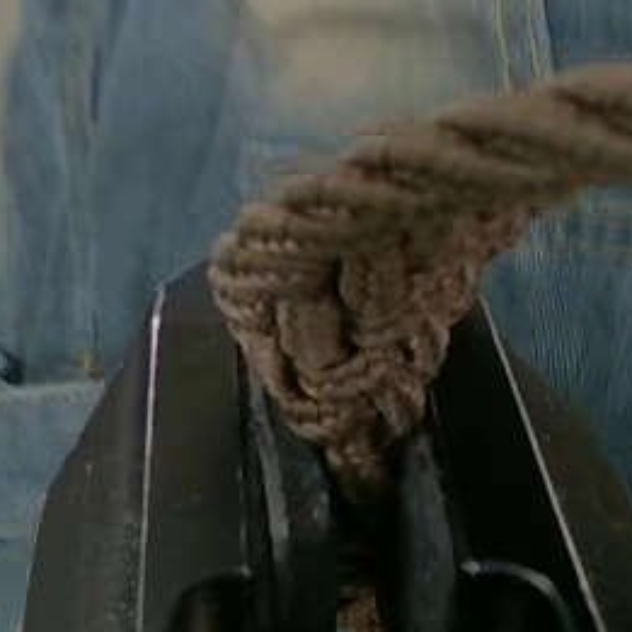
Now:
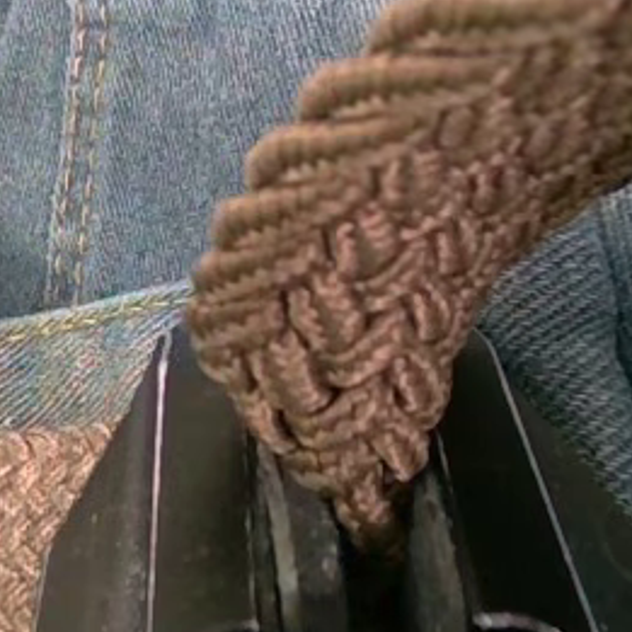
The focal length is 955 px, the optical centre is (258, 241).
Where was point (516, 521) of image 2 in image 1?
on the gripper
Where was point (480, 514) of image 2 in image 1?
on the gripper
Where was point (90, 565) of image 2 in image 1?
on the gripper
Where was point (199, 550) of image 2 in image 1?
on the gripper
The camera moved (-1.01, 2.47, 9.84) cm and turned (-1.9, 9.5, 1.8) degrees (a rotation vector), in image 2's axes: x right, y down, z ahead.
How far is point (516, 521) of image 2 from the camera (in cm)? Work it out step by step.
Same point in image 1: it moves with the camera, so can't triangulate
Depth by eye ≈ 6.2 cm
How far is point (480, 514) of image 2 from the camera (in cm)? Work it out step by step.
Same point in image 1: it moves with the camera, so can't triangulate
Depth by eye ≈ 6.2 cm
